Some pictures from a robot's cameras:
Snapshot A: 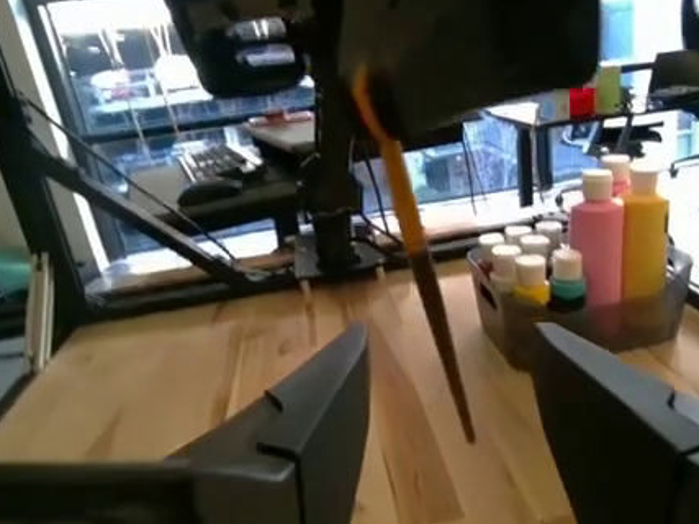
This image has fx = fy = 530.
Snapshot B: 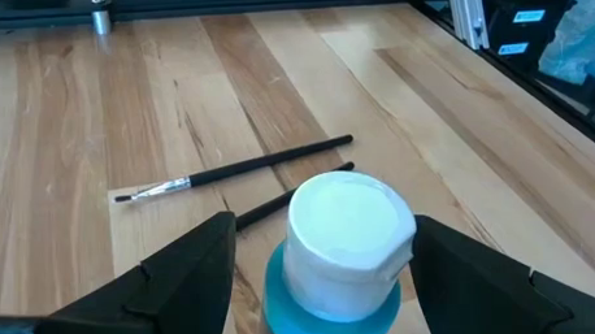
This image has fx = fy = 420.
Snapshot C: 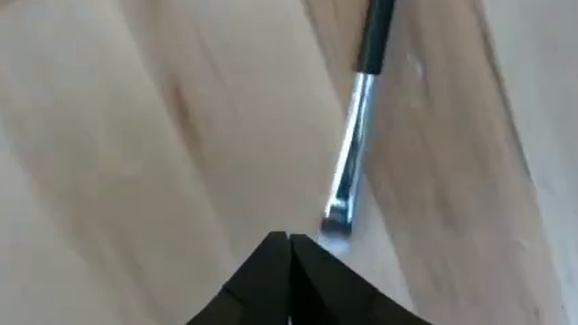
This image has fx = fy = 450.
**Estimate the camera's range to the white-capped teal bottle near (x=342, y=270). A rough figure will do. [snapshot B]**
around 8 centimetres

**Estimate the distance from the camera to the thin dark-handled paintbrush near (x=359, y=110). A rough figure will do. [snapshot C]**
around 13 centimetres

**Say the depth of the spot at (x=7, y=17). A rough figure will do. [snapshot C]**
around 11 centimetres

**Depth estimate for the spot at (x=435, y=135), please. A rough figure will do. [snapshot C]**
around 13 centimetres

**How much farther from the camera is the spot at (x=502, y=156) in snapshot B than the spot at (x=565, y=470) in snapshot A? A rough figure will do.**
18 centimetres

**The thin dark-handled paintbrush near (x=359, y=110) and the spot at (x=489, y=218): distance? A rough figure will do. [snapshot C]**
around 5 centimetres

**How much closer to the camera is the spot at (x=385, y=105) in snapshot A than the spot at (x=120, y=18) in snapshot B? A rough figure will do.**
27 centimetres

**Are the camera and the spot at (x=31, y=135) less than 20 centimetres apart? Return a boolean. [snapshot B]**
false

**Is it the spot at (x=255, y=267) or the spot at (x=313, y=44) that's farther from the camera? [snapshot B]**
the spot at (x=313, y=44)

